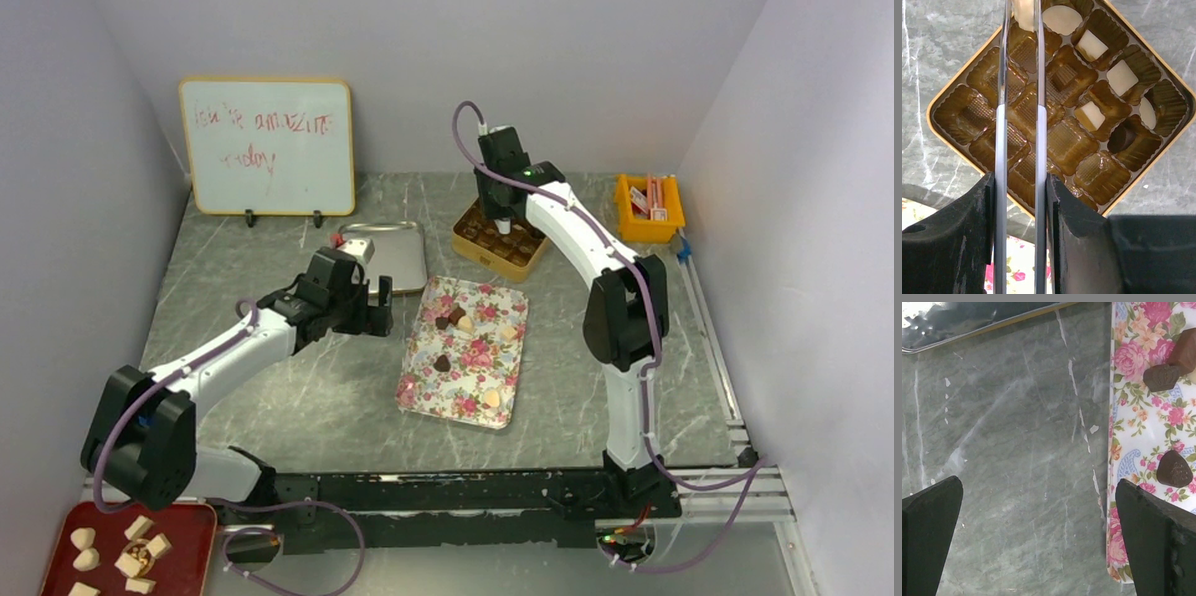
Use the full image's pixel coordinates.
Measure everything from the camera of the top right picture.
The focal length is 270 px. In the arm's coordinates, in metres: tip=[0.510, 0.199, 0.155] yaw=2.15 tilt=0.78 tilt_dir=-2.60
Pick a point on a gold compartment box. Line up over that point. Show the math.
Gold compartment box: at (959, 110)
Going straight down, the gripper lands at: (1024, 152)
Error right in the picture ~ -0.065 m
Error up in the picture ~ 0.044 m
Picture right, in the arm's axes = (cos(yaw), sin(yaw)) = (cos(2.15), sin(2.15)) = (-0.547, 0.837)
Picture up, in the arm's axes = (-sin(yaw), cos(yaw)) = (-0.837, -0.547)
Move = error right * picture right + error up * picture up = -0.065 * (-0.547, 0.837) + 0.044 * (-0.837, -0.547) = (-0.001, -0.078) m
Target = tip + move = (0.510, 0.199) + (-0.001, -0.078) = (0.509, 0.121) m
Distance to move = sqrt((-0.001)**2 + (-0.078)**2) = 0.078 m
Lined up already (within 0.02 m)? 0.078 >= 0.02, so no
